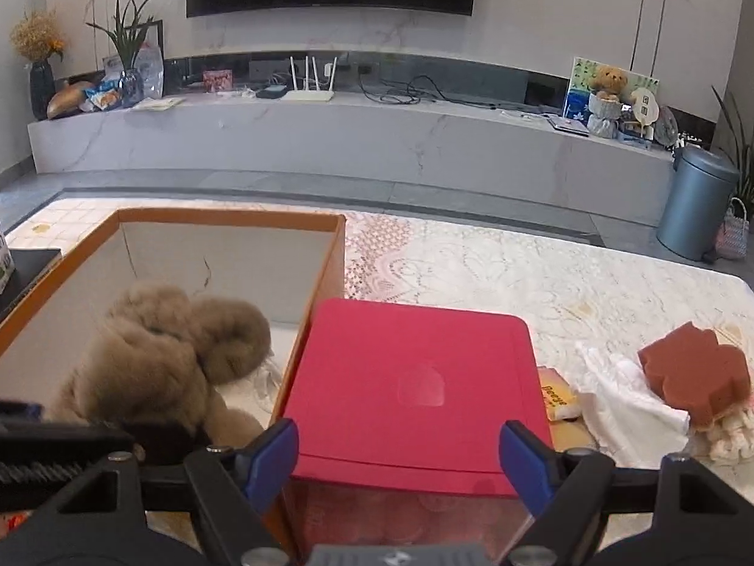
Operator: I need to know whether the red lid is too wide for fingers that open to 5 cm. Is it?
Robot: Yes.
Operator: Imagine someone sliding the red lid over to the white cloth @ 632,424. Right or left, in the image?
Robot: Right.
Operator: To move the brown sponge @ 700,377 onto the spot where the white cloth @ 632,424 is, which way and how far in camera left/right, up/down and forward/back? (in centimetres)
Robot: 6.0 cm left, 3.0 cm down, 0.0 cm back.
